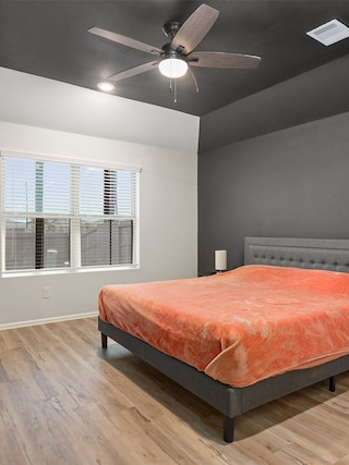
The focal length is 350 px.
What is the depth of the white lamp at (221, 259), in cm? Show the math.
Edges: (220, 249), (220, 272)
Physical span ≈ 32.6 cm
Span in pixels = 272 − 249 = 23 px
Depth = focal length × physical span / span in pixels = 350 × 32.6 / 23 = 496.1 cm
